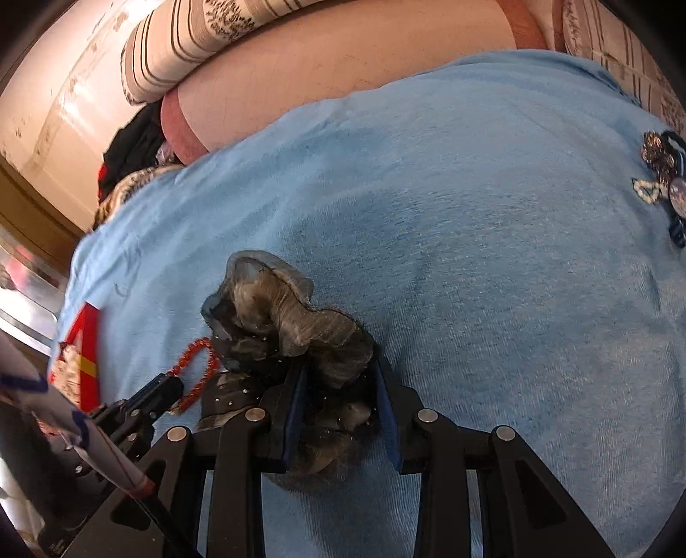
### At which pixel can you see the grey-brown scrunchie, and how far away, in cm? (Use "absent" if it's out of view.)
291,326, 10.3 cm

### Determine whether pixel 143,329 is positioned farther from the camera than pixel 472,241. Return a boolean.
True

